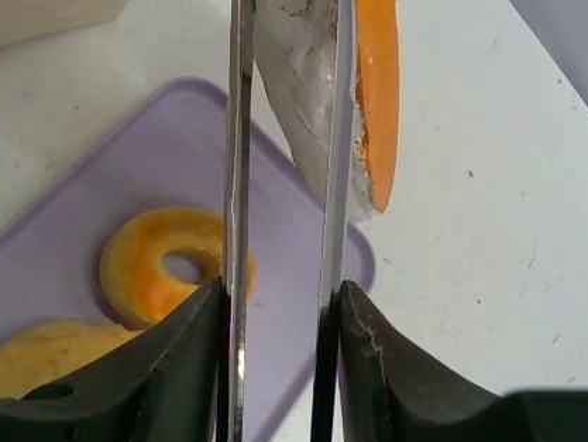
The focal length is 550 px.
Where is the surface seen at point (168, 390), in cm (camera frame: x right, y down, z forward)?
(-2.0, 2.7, 8.7)

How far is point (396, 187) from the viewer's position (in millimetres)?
492

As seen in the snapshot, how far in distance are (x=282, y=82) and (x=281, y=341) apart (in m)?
0.273

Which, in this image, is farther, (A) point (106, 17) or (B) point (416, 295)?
(B) point (416, 295)

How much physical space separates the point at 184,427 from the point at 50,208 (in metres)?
0.289

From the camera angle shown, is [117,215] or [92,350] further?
[117,215]

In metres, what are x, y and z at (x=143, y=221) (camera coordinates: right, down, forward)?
(-0.093, 0.000, 0.343)

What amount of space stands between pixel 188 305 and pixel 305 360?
0.305 metres

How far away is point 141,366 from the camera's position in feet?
0.288

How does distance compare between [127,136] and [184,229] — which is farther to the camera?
[127,136]

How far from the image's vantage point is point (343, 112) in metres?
0.155

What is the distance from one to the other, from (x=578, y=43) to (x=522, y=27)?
0.210ft

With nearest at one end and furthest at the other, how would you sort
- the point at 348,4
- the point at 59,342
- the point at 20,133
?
the point at 348,4
the point at 59,342
the point at 20,133

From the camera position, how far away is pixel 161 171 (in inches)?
15.35

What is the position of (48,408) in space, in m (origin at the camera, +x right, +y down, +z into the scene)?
(-0.029, 0.022, 0.064)

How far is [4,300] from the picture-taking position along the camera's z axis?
0.328 m

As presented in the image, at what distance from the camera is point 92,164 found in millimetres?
368

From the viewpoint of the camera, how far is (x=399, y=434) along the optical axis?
5.6 centimetres

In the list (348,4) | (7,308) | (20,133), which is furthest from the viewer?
(20,133)

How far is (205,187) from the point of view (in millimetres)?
404

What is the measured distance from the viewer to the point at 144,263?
0.335 metres

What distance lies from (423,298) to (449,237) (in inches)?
2.62

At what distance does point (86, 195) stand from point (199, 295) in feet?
0.852
